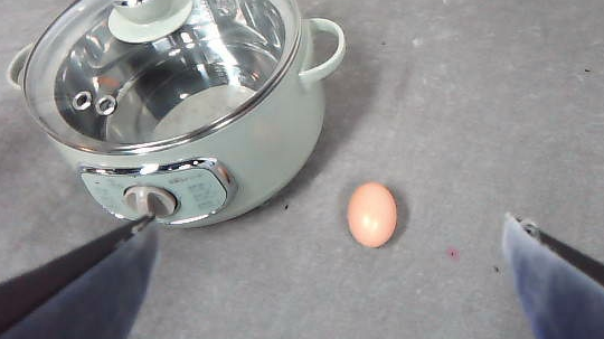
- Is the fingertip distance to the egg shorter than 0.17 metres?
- no
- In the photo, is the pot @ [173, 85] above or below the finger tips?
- above
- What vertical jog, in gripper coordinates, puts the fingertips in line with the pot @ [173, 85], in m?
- down 0.074 metres
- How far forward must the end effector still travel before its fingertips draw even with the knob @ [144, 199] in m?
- about 0.225 metres
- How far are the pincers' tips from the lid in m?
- about 0.425 metres
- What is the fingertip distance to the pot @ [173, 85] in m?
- about 0.438 metres
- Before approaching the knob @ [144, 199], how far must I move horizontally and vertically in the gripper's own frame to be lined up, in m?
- left 0.151 metres / down 0.116 metres
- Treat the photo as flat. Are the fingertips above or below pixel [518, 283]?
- above
